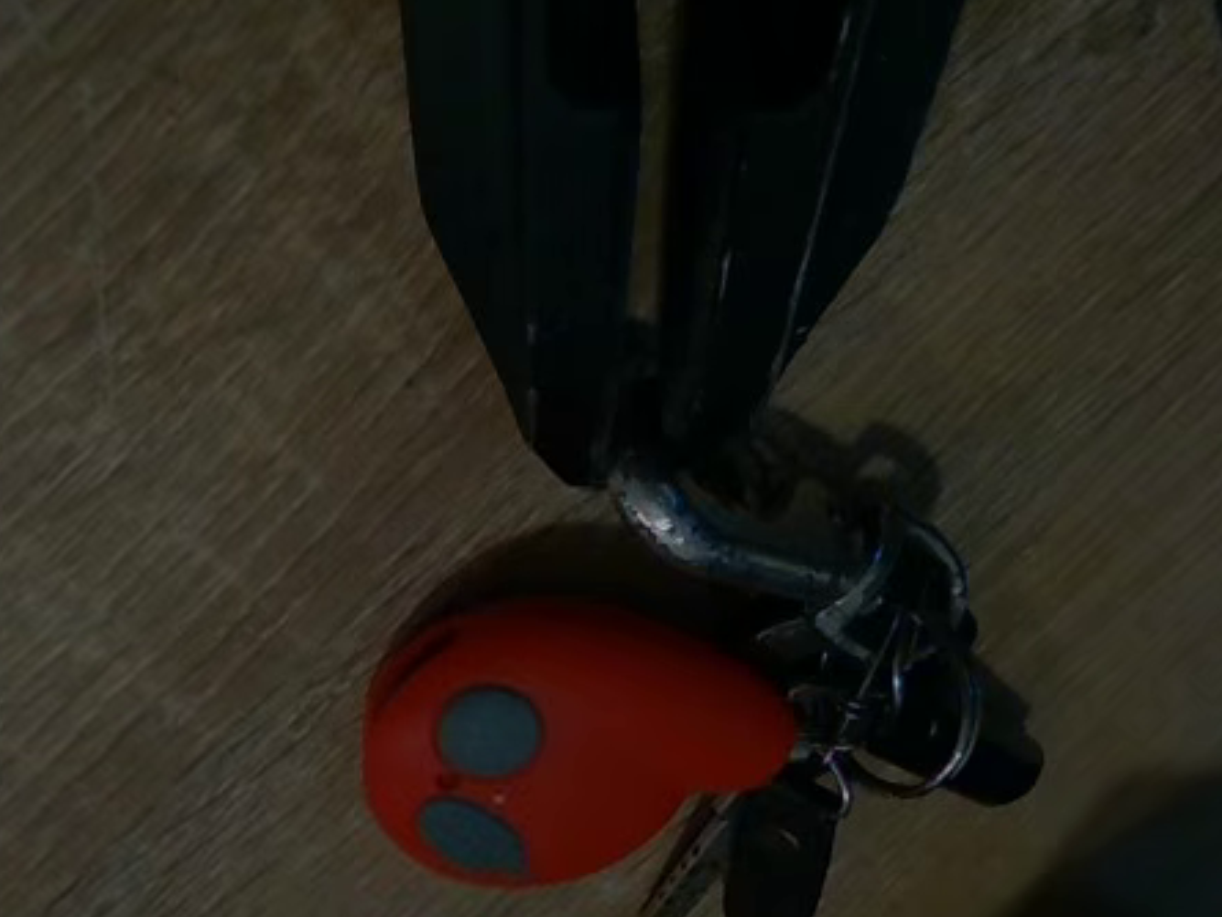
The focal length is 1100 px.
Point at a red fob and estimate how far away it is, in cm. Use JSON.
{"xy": [539, 731], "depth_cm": 12.1}
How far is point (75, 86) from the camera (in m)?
0.089
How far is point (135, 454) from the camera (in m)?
0.108
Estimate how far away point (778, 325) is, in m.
0.080
